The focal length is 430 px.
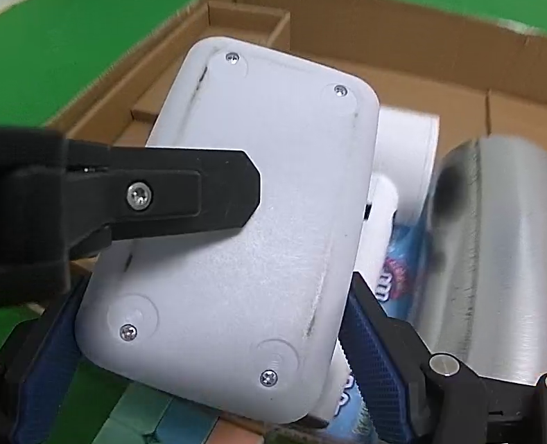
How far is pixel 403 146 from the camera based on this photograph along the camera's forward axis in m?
0.192

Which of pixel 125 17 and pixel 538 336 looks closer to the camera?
pixel 538 336

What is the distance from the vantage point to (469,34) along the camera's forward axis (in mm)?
297

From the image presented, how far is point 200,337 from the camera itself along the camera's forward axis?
103 millimetres

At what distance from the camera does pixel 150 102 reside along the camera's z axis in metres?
0.270

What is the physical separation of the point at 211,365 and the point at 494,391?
0.221ft

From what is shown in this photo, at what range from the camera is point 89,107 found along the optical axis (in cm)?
24.2

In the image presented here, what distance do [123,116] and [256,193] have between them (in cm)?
18.8

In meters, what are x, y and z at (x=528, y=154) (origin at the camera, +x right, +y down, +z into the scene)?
(0.124, -0.027, 0.176)

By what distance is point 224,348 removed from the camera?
10.3 cm

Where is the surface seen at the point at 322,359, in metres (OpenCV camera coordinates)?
(0.014, 0.036, 0.108)

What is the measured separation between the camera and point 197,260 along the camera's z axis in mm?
108

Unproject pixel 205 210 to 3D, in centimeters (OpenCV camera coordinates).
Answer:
(-1.6, -0.3, 10.0)

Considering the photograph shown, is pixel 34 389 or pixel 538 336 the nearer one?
pixel 34 389

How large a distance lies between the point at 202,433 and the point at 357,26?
0.322m

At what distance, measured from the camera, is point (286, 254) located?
11.2 centimetres

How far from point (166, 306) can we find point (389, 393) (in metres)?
0.057

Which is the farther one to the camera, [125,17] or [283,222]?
[125,17]

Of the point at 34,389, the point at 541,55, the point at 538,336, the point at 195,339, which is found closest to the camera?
the point at 34,389

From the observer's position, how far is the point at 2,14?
575 mm

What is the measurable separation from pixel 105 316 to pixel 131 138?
187mm

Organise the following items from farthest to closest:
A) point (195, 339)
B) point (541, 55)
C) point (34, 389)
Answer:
1. point (541, 55)
2. point (195, 339)
3. point (34, 389)

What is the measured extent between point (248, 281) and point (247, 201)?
21 mm
